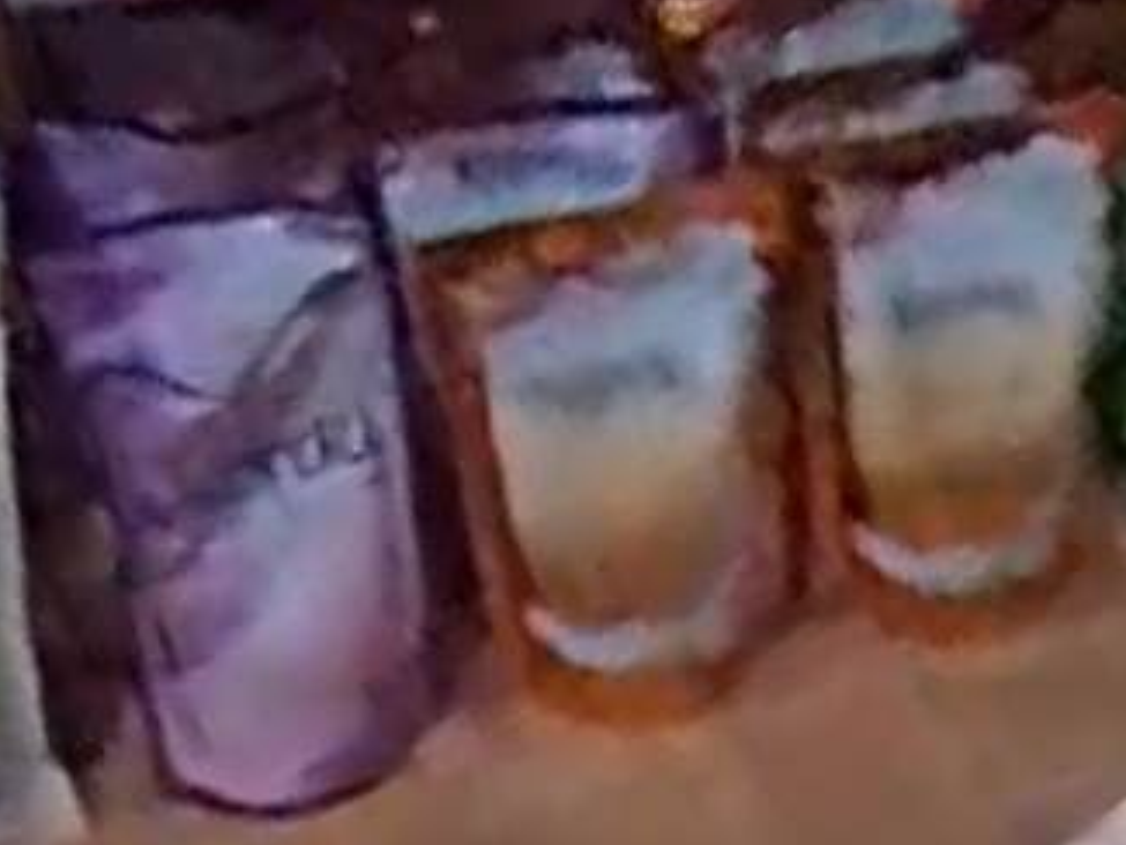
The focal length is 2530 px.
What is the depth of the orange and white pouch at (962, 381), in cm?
85.5
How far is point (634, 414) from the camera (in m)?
0.81
